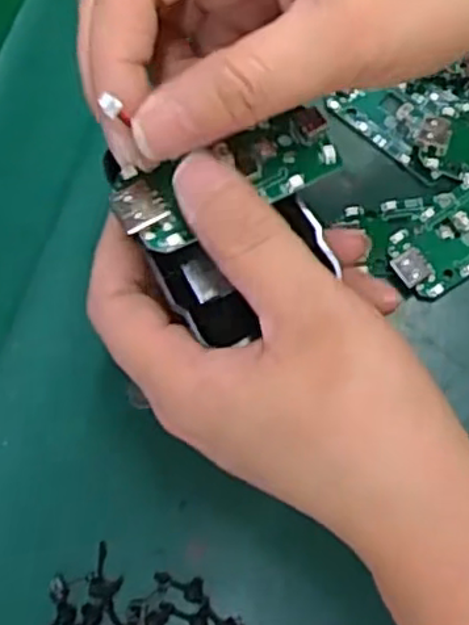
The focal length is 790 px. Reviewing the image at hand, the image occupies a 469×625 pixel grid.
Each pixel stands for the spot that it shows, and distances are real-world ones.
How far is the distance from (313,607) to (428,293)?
4.68 inches

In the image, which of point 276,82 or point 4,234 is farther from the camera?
point 4,234

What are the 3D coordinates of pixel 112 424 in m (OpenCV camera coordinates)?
(-0.045, 0.041, 0.297)

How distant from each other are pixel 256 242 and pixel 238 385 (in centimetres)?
3.5

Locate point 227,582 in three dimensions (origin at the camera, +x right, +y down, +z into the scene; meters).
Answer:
(-0.002, 0.091, 0.274)

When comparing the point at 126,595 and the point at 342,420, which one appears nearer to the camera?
the point at 342,420

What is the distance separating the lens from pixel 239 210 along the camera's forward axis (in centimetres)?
19.4

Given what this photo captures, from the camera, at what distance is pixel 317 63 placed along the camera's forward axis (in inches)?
7.38

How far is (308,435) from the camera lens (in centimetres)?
18.7

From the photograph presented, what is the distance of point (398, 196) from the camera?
310 mm

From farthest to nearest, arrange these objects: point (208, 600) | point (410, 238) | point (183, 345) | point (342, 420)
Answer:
point (410, 238)
point (208, 600)
point (183, 345)
point (342, 420)

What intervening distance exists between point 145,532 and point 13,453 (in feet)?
0.18

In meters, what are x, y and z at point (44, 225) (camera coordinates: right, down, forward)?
(-0.074, -0.034, 0.313)

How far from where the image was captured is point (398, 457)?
180mm

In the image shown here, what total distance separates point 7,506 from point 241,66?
6.98 inches

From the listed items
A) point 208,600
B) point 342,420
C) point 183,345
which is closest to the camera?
point 342,420

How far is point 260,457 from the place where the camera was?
19.4 centimetres

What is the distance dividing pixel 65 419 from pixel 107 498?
0.03 metres

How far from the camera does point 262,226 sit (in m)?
0.19

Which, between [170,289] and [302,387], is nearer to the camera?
[302,387]

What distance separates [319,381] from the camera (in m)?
0.19

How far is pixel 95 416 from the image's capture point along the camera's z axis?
29.7 cm
